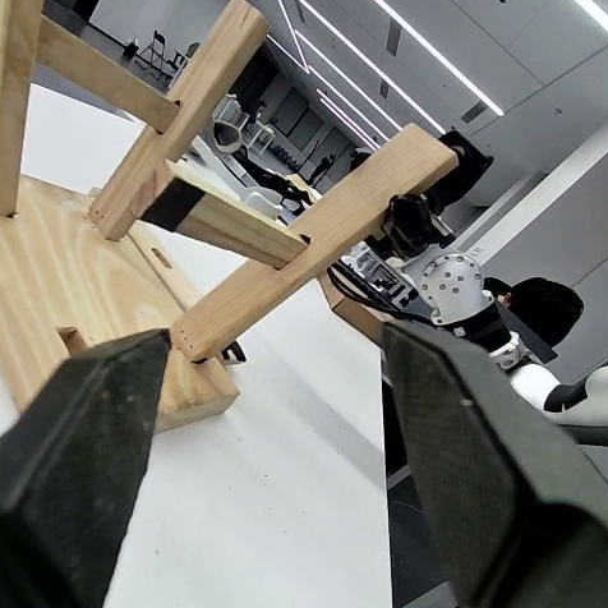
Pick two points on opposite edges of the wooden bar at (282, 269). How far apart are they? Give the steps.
True span ≈ 21.8 cm
Edges: (184, 351), (437, 141)
Span in the image = sqrt((437 - 184)^2 + (351 - 141)^2) = 329 px
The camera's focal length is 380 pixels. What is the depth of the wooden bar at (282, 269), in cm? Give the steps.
Depth = focal length * true span / span in the image = 380 * 21.8 / 329 = 25.2 cm
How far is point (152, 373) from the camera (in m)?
0.09
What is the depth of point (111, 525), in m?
0.07
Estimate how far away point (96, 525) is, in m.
0.07
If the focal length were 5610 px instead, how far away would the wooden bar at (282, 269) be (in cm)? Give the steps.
Depth = focal length * true span / span in the image = 5610 * 21.8 / 329 = 371.7 cm
